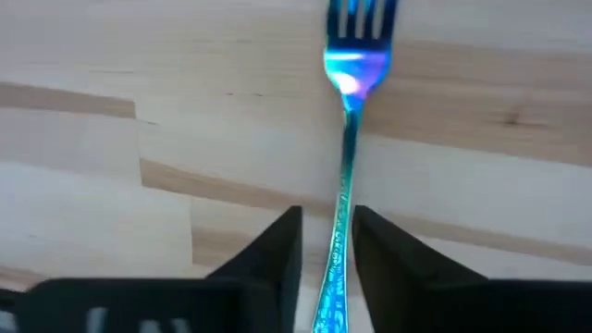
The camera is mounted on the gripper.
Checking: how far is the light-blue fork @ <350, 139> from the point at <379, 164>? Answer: The actual distance between the light-blue fork @ <350, 139> and the point at <379, 164> is close to 1.4 centimeters.
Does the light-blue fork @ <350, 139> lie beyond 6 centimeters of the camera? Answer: yes
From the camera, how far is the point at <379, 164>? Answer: The camera's distance to the point at <379, 164> comes out to 10.2 centimeters.
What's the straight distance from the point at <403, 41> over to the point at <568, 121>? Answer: distance from the point at <403, 41> to the point at <568, 121> is roughly 5.2 centimeters
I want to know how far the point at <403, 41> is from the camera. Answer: By my estimate, the point at <403, 41> is 8.7 centimeters from the camera.
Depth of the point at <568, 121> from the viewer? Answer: The distance between the lens and the point at <568, 121> is 8.6 centimeters.
